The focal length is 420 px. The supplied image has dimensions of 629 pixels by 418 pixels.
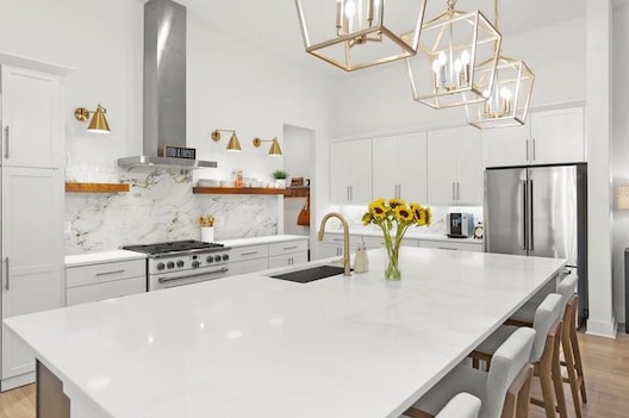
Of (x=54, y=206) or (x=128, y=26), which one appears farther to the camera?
(x=128, y=26)

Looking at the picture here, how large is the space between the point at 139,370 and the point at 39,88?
291 cm

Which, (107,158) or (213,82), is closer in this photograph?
(107,158)

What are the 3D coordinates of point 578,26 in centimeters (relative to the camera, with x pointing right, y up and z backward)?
(310, 215, -499)

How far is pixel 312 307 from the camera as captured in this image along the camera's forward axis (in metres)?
1.91

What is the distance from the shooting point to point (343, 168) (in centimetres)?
677

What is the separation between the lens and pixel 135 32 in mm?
4281

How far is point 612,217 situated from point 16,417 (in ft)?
18.9

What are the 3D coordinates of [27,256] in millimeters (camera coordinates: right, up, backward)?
(-2187, -362, -3105)

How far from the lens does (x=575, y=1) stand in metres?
4.57

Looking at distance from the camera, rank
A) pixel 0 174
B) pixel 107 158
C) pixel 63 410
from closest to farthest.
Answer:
1. pixel 63 410
2. pixel 0 174
3. pixel 107 158

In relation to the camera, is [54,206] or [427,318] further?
[54,206]

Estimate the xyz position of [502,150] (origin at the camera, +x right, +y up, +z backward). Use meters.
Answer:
(2.24, 0.70, -5.10)

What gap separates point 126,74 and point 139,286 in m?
2.19

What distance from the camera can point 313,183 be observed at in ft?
22.1

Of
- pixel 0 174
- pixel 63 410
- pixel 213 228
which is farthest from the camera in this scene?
pixel 213 228

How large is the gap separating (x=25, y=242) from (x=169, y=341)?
2369mm

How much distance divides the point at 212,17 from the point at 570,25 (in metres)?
4.23

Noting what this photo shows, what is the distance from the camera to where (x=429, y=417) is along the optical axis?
1600 millimetres

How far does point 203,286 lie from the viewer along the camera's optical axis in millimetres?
2318

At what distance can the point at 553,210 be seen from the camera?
4.60 metres

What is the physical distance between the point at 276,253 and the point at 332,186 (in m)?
2.14

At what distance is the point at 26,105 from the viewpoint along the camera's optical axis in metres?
3.07
